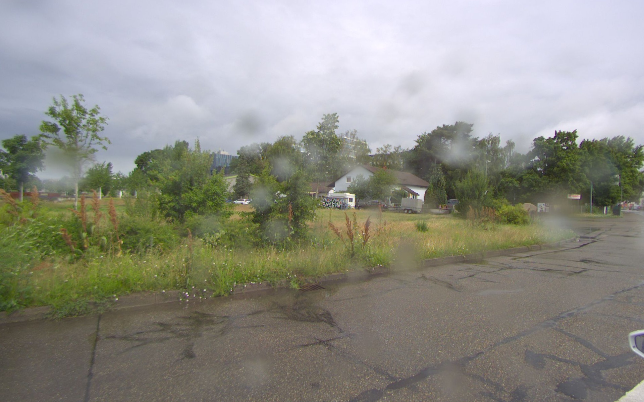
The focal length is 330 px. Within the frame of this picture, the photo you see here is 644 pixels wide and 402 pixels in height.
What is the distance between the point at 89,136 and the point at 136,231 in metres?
12.4

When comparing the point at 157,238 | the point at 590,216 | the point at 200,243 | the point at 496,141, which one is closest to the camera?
the point at 200,243

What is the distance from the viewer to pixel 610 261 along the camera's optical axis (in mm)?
8929

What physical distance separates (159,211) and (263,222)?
3.50 metres

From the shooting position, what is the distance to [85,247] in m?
6.09

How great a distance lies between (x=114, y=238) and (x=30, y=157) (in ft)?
87.5

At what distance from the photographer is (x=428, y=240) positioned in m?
10.2

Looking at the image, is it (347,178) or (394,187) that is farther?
(347,178)

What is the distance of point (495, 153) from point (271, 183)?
271 ft

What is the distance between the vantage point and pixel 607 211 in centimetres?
3868

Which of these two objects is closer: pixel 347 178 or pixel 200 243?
pixel 200 243

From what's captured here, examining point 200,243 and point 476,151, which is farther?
point 476,151

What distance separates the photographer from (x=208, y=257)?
599 centimetres

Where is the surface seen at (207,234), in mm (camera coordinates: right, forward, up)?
(-2859, 8039, -727)

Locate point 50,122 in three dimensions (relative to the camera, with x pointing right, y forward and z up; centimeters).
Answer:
(-1250, 1508, 355)

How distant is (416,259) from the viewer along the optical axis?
333 inches

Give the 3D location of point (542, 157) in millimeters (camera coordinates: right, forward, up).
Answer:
(25608, 38744, 5171)

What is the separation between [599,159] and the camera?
141 feet

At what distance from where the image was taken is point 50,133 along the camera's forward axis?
15.5 metres

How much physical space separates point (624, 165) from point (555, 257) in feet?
203

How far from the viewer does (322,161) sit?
1753cm

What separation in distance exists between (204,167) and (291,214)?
4154mm

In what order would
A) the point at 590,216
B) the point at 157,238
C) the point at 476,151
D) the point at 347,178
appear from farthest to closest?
the point at 476,151 → the point at 347,178 → the point at 590,216 → the point at 157,238
